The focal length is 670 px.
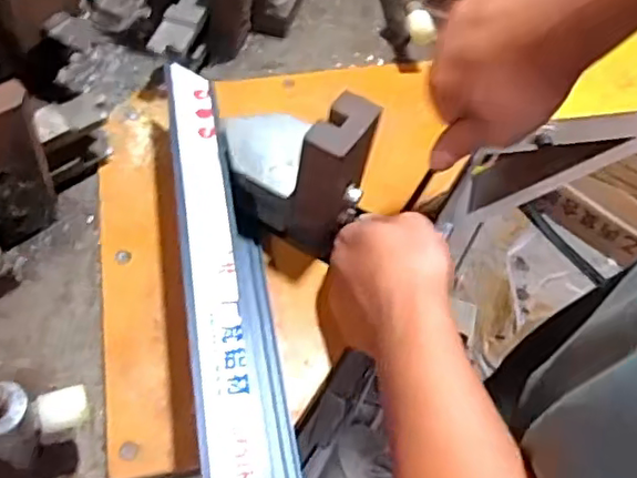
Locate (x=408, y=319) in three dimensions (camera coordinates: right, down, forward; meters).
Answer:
(0.048, 0.043, 0.365)

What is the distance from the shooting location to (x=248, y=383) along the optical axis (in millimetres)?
377

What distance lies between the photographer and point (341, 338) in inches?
18.28

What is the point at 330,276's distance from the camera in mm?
483

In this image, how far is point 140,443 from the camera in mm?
412

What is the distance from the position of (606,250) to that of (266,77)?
1364mm

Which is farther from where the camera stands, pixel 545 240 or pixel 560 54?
pixel 545 240

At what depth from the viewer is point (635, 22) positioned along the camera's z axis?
0.334 metres

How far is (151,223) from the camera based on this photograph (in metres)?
0.497

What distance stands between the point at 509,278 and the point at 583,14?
1422 millimetres

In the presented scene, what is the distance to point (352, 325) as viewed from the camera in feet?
1.515

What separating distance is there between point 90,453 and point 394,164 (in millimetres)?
317

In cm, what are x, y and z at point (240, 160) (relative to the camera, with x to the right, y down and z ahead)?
(-5.6, -5.7, 47.8)

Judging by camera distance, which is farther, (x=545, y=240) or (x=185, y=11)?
(x=545, y=240)

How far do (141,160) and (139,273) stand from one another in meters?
0.111

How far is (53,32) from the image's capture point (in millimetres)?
519

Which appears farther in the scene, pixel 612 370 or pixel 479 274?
pixel 479 274

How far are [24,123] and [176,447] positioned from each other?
0.227 metres

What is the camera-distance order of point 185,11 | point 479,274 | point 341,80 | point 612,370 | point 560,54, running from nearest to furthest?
point 612,370 → point 560,54 → point 185,11 → point 341,80 → point 479,274

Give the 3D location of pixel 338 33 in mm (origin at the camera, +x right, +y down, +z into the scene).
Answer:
(20, -211, 682)

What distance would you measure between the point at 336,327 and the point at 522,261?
4.442 feet

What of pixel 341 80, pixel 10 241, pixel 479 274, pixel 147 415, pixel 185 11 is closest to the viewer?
pixel 147 415

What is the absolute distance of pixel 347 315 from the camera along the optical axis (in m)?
0.466
